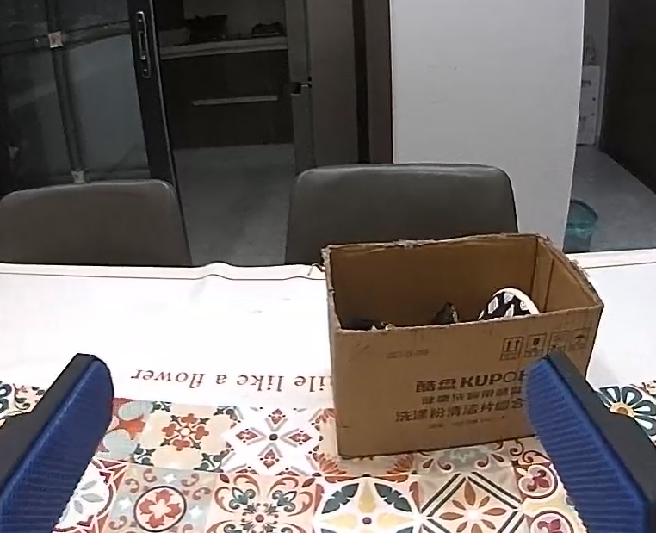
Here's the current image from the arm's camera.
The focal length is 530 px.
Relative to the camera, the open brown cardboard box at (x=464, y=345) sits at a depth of 409 mm.
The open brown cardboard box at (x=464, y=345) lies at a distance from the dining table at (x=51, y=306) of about 599 mm.
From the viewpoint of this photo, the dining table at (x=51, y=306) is 711 mm away.
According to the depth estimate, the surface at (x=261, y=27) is 3355 mm from the camera.
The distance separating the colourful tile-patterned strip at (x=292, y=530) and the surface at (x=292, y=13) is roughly 1576 mm.
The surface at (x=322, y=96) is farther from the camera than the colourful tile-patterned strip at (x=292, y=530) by 1265 mm.
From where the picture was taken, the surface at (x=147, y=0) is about 1411 mm away.
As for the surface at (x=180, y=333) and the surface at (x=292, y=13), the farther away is the surface at (x=292, y=13).
